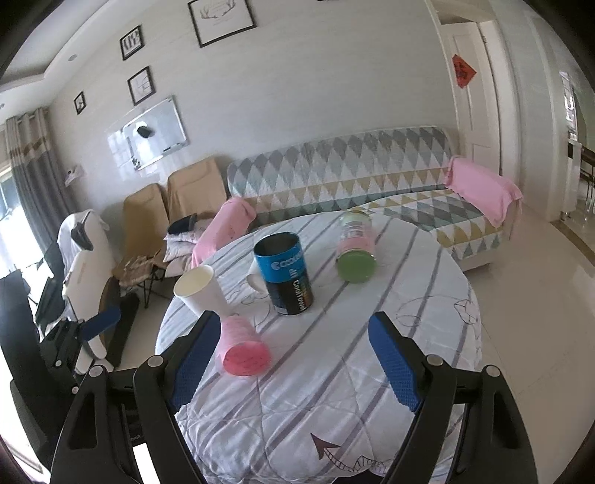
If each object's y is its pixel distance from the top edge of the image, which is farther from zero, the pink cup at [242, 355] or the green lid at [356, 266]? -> the pink cup
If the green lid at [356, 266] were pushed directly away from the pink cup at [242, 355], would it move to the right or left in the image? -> right
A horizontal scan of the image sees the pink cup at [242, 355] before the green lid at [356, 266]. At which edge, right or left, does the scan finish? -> right
